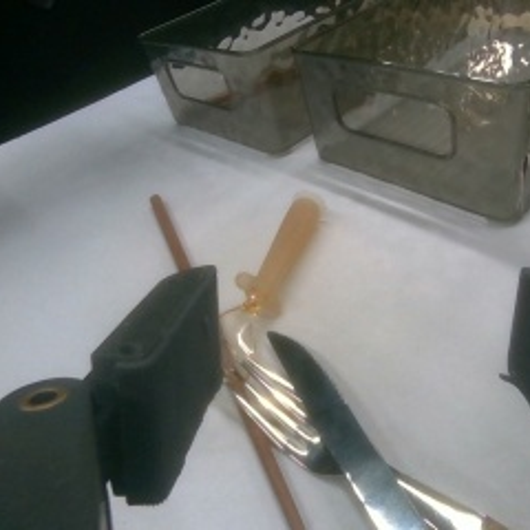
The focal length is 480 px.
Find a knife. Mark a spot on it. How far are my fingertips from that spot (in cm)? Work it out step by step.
Where the fingertips would meet: pixel (359, 302), depth ≈ 11.2 cm
Knife: pixel (369, 473), depth ≈ 16.9 cm
Ahead = object depth - fingertip depth = 16.9 - 11.2 = 5.7 cm
Right of the fingertips ≈ 0.8 cm
Down from the fingertips ≈ 6.5 cm
Total distance = sqrt(ahead^2 + right^2 + down^2) = sqrt(5.7^2 + 0.8^2 + 6.5^2) = 8.7 cm
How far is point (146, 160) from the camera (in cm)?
39.2
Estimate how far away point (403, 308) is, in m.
0.225
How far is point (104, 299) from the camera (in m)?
0.272
